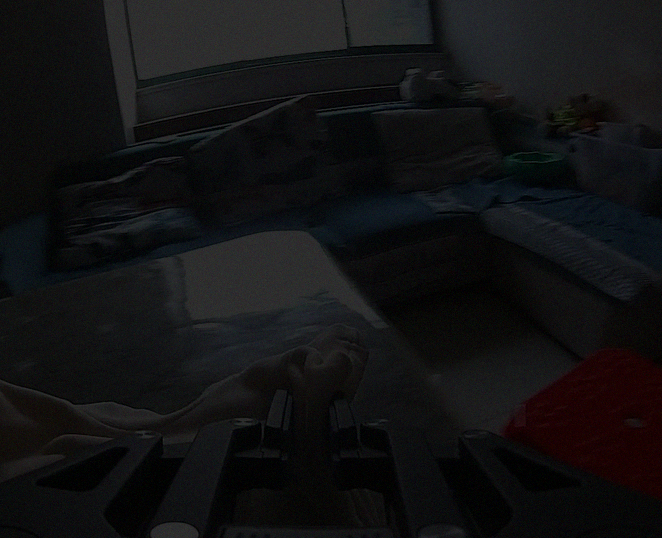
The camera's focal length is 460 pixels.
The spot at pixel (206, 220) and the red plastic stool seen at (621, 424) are one hundred seventy-three centimetres apart.
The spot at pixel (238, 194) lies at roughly one hundred ninety-two centimetres from the camera.
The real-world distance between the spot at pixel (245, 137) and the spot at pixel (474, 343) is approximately one hundred twenty-seven centimetres.
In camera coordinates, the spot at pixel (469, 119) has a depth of two hundred fifteen centimetres.
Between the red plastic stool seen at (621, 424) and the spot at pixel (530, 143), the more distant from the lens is the spot at pixel (530, 143).
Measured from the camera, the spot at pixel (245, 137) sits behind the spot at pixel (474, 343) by forty-five centimetres.
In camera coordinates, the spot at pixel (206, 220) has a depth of one hundred ninety centimetres.
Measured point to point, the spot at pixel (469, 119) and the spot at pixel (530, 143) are thirty-three centimetres apart.
